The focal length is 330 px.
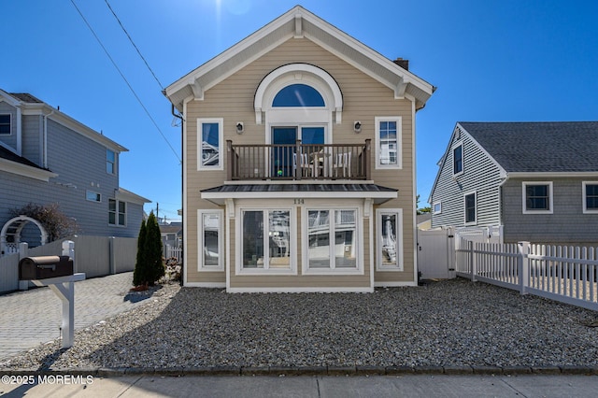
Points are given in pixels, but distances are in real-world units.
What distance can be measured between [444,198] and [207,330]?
17876 millimetres

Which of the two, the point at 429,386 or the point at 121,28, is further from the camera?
the point at 121,28

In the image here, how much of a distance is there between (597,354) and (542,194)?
11521 mm

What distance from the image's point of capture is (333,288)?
349 inches

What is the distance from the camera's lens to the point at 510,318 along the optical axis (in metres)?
6.34

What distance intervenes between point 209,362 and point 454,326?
412cm

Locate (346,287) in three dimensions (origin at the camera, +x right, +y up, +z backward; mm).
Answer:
(1251, -2342, -8836)

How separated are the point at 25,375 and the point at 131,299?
4666 mm

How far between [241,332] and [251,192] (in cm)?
379

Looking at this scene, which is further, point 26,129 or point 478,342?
point 26,129

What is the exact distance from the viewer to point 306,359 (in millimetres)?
4375

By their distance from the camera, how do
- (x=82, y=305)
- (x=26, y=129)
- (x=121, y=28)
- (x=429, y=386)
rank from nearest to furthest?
(x=429, y=386)
(x=82, y=305)
(x=121, y=28)
(x=26, y=129)

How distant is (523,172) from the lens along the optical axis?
1351 cm

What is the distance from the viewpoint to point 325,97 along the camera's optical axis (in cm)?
1023

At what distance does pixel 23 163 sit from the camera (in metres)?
12.6

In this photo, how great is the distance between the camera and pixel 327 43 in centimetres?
1016

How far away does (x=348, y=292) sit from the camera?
876 centimetres

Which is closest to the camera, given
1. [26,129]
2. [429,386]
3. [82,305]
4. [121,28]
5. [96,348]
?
[429,386]

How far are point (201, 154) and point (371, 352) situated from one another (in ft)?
25.1

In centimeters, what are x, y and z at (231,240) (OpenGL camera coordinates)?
(-182, -112, -896)

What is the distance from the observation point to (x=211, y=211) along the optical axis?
10016 mm

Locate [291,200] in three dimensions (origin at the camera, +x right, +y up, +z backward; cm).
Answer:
(-19, -4, -900)

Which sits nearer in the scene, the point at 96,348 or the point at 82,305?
the point at 96,348
